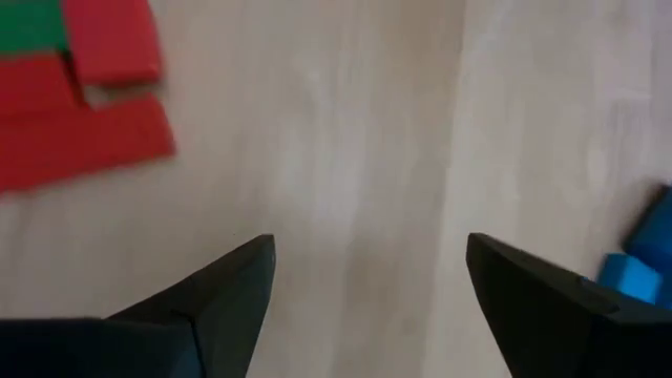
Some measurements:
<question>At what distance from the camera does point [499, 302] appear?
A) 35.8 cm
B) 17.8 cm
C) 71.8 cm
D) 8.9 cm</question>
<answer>D</answer>
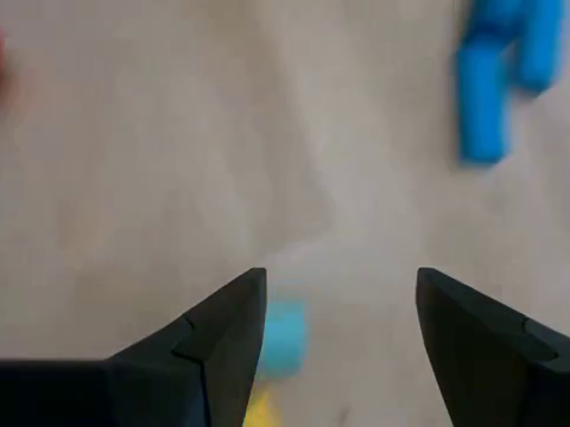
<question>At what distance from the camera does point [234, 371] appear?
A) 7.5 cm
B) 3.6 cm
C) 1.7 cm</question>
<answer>A</answer>
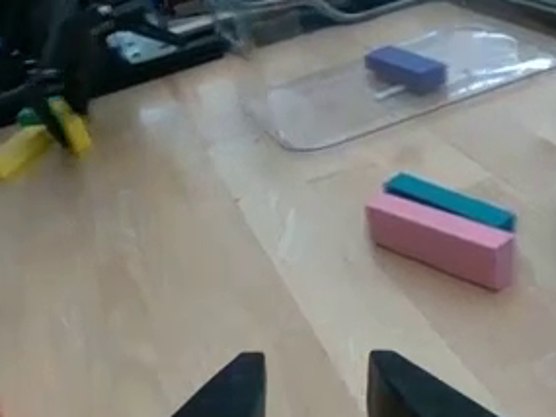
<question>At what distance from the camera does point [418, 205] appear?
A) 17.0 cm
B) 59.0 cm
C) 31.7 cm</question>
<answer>C</answer>
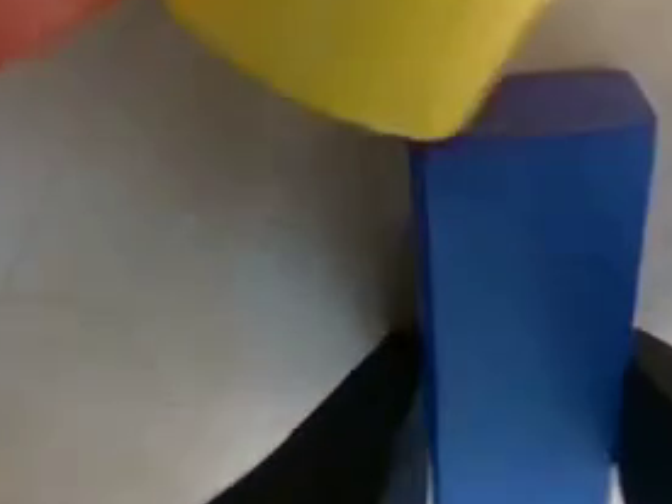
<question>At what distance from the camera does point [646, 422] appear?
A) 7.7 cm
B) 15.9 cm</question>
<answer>A</answer>
